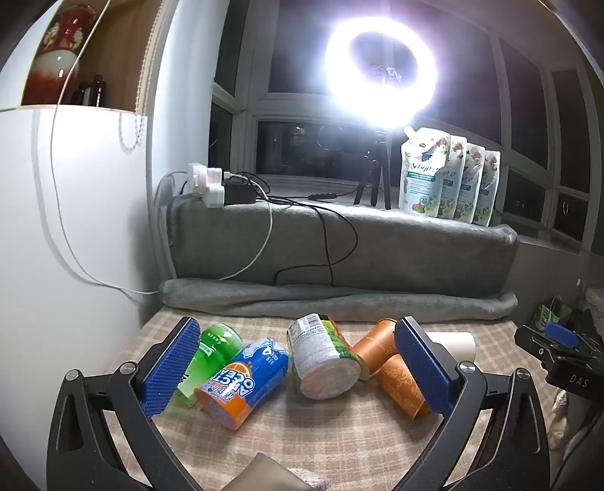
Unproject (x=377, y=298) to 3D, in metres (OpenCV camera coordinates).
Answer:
(0.151, 0.089, 0.423)

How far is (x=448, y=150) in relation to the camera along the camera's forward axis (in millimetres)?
440

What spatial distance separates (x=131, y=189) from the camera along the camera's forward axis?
14.01 inches

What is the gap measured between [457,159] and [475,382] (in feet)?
1.98

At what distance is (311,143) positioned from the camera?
108.8cm

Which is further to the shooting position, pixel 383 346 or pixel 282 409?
pixel 383 346

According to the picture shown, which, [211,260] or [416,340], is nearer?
[416,340]

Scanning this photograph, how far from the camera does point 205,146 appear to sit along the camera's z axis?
0.63m

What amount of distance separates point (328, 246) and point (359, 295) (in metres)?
0.11

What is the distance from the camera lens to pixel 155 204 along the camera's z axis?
0.42m

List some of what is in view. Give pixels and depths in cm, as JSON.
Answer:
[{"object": "green cup", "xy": [211, 351], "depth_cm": 26.2}]

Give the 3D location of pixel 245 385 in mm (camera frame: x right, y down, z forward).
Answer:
(-57, 144, 219)

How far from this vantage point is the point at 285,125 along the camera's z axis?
105.1cm

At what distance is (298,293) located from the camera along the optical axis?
1.430ft

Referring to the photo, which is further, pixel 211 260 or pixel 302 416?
pixel 211 260

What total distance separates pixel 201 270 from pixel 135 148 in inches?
11.49

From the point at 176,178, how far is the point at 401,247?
0.54 meters

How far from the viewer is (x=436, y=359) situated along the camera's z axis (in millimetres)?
69
